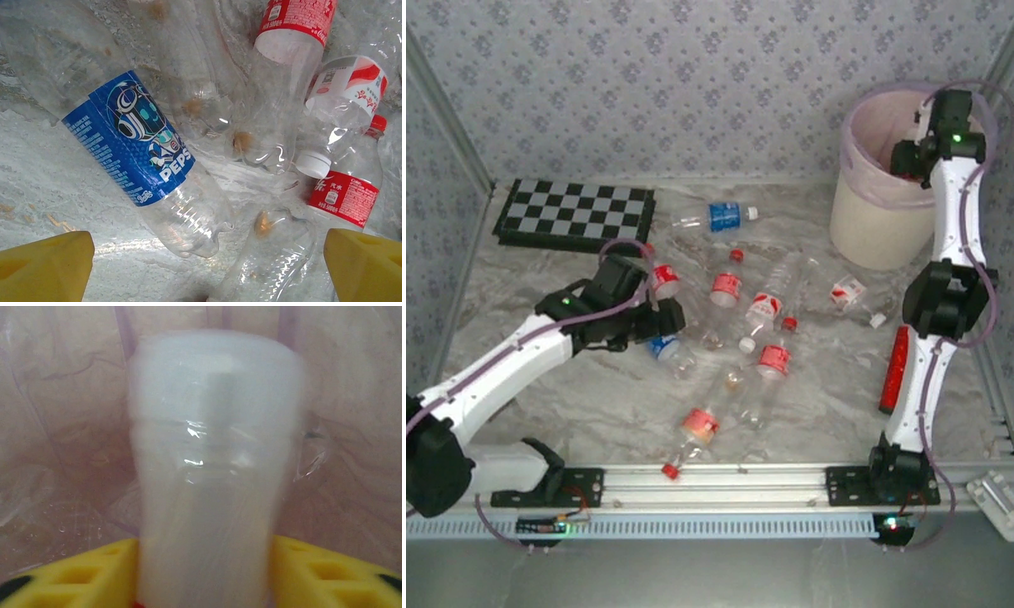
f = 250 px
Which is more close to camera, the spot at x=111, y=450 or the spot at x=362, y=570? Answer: the spot at x=362, y=570
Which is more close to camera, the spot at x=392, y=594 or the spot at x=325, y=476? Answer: the spot at x=392, y=594
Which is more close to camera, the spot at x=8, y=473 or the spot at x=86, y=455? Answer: the spot at x=8, y=473
